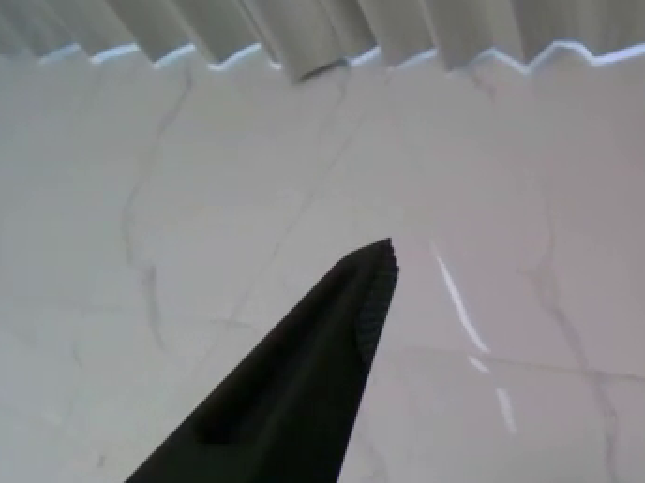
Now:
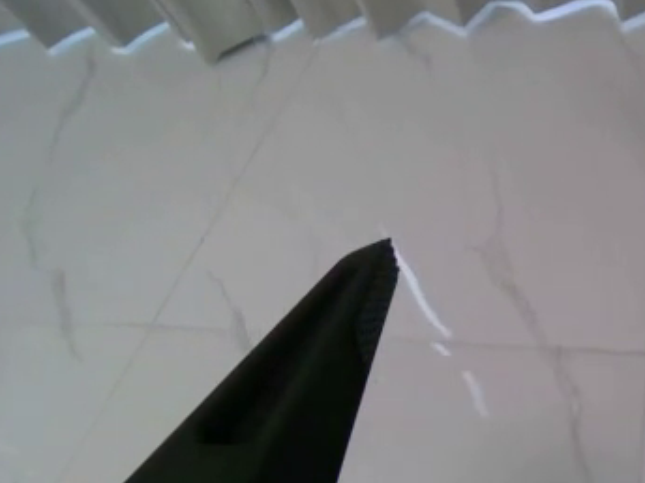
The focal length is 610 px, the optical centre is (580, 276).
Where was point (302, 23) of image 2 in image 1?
[379, 51]
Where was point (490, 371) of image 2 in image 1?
[534, 390]
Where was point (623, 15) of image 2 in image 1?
out of view
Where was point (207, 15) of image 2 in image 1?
[295, 41]
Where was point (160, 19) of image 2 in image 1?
[253, 40]
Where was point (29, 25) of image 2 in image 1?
[139, 39]
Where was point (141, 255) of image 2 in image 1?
[222, 257]
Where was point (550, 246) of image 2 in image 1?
[597, 276]
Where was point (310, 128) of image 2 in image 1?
[381, 150]
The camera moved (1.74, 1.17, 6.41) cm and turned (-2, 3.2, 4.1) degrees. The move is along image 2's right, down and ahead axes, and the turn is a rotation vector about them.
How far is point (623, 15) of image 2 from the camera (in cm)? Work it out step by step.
In image 1: out of view, so can't triangulate
Depth: about 123.5 cm
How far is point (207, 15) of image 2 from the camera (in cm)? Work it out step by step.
In image 1: (295, 41)
Lens distortion: too large to triangulate
Depth: about 129.5 cm
